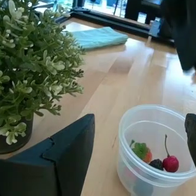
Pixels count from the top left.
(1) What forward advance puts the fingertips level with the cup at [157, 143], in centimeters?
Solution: Approx. 15.3 centimeters.
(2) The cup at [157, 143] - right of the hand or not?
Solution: Yes.
